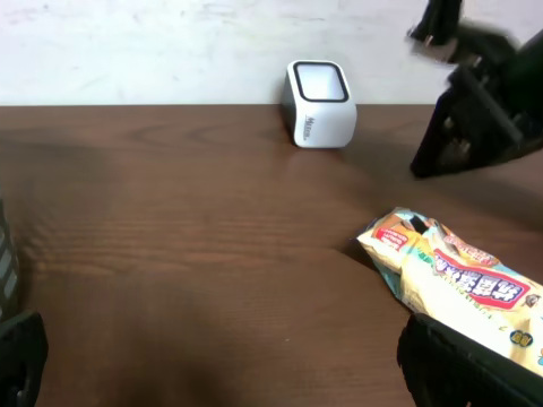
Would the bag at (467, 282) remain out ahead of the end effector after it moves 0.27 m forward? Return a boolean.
False
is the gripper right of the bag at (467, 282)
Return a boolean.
False
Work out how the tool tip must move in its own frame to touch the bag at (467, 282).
0.216 m to the right, then 0.129 m down, then 0.186 m forward
